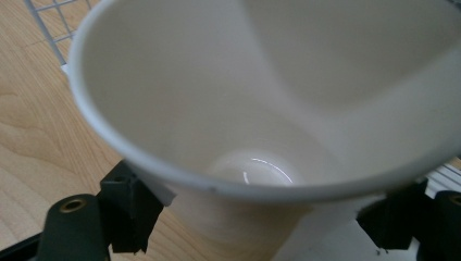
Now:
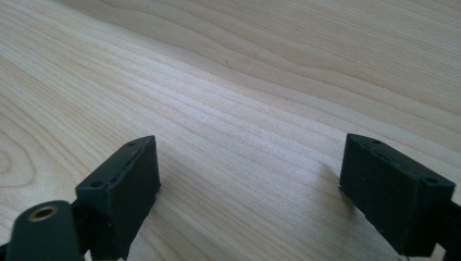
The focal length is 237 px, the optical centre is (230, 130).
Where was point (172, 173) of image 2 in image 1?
out of view
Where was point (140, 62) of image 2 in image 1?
out of view
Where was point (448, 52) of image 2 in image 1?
out of view
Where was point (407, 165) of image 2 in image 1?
on the gripper
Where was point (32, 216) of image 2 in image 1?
on the gripper
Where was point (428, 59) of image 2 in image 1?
out of view
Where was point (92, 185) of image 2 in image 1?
on the gripper
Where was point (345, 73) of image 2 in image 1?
out of view
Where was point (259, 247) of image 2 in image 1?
out of view
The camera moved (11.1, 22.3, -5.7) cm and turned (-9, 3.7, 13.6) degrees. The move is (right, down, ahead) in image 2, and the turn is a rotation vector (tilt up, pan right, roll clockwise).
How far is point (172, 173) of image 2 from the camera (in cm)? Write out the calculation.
In image 1: out of view, so can't triangulate
Estimated depth ≈ 10.4 cm
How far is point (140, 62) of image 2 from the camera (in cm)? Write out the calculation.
In image 1: out of view, so can't triangulate
Estimated depth ≈ 13.6 cm
